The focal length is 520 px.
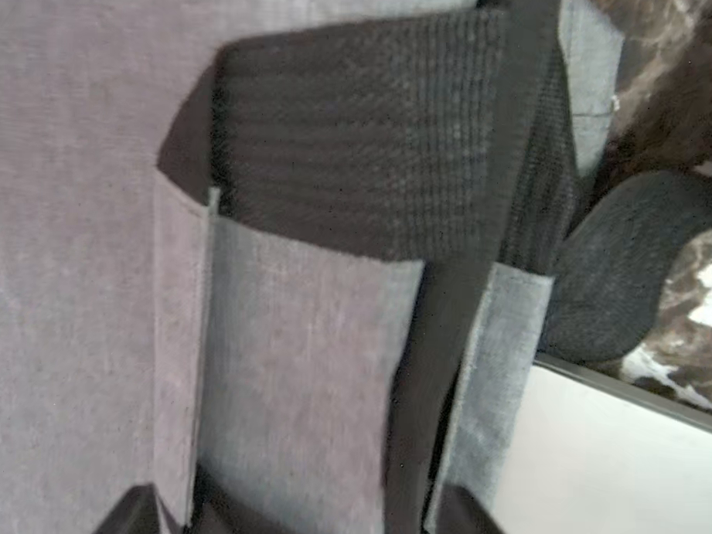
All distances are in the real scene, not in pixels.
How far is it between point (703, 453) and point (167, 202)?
163mm

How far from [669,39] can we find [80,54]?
0.445 feet

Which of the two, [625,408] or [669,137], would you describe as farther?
[625,408]

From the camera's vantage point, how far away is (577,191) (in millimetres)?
142

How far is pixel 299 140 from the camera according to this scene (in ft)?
0.251

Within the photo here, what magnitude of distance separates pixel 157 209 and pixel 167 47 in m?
0.028

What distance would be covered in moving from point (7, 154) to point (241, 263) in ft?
0.224

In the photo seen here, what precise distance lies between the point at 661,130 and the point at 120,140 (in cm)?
13.3

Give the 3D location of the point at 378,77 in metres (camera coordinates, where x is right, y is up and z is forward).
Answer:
(0.003, 0.025, 0.071)

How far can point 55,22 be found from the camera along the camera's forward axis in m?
0.091

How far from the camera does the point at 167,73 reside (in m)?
0.087

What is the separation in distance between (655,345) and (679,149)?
53 mm

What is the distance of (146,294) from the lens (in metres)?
0.116

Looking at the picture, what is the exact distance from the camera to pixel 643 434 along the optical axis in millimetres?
170

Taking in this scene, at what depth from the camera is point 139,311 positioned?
11.9cm

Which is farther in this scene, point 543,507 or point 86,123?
point 543,507

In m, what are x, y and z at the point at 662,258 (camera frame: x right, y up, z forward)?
(0.077, 0.003, 0.142)

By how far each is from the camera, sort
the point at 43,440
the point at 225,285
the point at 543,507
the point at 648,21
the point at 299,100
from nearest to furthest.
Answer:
the point at 299,100, the point at 225,285, the point at 648,21, the point at 43,440, the point at 543,507

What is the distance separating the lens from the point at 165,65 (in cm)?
8.6

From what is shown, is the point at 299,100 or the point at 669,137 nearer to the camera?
the point at 299,100

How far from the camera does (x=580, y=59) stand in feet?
0.438

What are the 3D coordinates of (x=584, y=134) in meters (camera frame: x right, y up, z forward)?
(0.059, 0.034, 0.142)

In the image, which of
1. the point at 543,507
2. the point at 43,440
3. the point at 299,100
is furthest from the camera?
the point at 543,507
